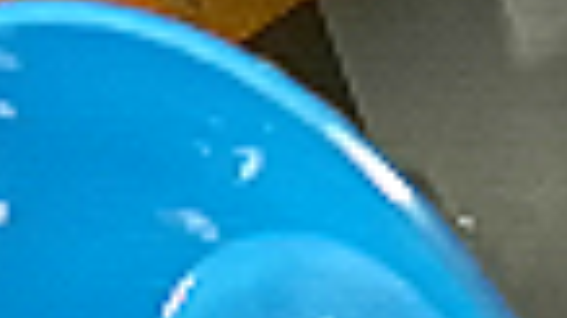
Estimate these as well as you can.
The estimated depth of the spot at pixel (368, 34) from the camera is 55 cm.
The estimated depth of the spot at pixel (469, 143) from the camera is 50 cm.
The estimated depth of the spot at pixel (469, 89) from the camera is 50 cm.
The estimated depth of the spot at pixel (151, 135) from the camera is 16 cm.
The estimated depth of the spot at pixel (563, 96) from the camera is 46 cm.
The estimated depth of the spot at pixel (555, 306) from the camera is 46 cm.
